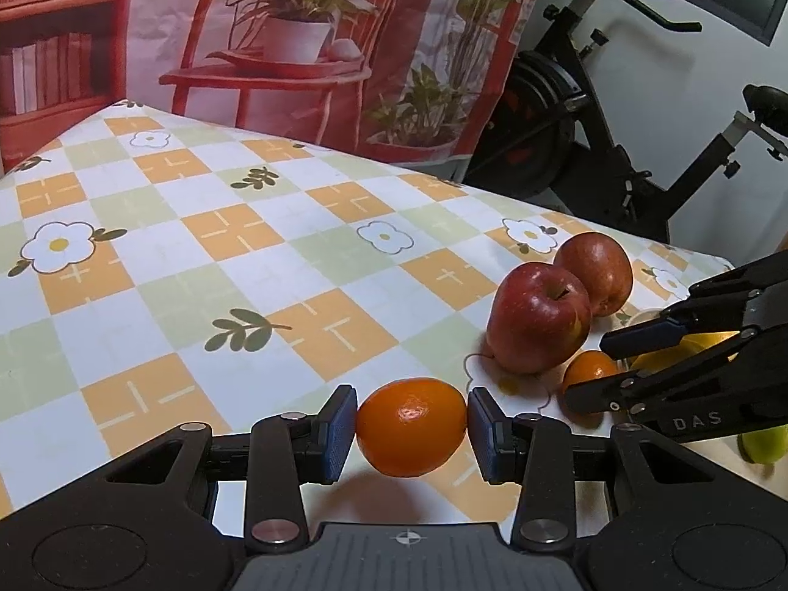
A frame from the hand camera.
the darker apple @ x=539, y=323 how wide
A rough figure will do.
6 centimetres wide.
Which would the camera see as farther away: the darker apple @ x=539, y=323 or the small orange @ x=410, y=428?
The darker apple is more distant.
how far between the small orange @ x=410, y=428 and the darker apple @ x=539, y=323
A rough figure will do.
Roughly 12 centimetres in a straight line.
